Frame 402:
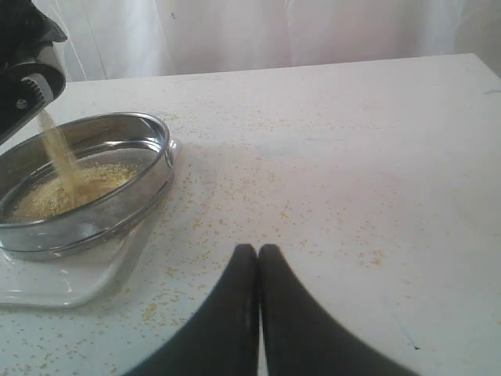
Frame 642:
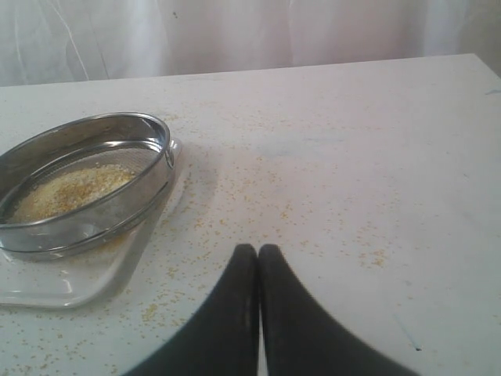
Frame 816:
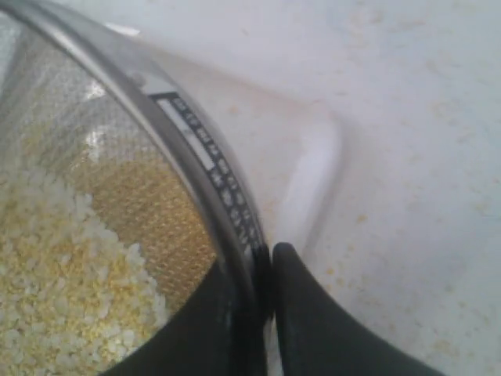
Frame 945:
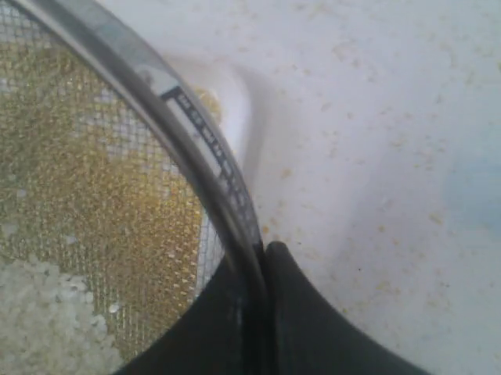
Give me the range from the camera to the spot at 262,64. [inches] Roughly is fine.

It's 8 inches away.

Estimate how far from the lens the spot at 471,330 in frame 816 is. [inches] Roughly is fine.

Estimated at 8 inches.

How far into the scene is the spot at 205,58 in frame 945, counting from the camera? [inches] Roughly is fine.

Roughly 7 inches.

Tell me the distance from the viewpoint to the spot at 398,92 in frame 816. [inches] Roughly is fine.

Somewhere near 8 inches.

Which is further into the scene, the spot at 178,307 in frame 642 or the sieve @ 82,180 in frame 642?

The sieve @ 82,180 in frame 642.

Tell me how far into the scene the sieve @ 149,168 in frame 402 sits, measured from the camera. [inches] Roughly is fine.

I'd say 15 inches.

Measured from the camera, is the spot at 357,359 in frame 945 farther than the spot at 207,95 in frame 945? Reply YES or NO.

NO

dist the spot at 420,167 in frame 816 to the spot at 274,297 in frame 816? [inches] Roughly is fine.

5 inches or so.

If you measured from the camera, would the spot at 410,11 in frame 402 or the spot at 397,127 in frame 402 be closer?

The spot at 397,127 in frame 402, by the look of it.

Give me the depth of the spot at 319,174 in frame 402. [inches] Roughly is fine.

About 17 inches.

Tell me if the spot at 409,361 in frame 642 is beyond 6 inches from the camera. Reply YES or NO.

YES

